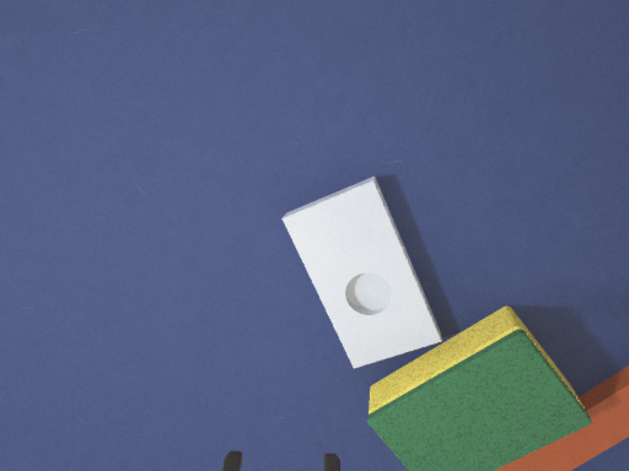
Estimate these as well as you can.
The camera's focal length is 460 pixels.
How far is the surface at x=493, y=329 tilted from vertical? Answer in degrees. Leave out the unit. 0
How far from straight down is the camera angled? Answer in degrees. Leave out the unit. 19
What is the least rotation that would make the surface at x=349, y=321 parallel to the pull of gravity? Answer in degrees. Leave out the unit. 90
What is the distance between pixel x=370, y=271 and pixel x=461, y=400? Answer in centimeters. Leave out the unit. 7
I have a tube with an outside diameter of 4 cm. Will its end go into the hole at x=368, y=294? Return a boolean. False
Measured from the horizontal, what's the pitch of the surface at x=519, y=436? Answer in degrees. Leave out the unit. 0
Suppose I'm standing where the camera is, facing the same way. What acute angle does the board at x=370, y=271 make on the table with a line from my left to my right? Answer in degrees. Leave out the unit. 65
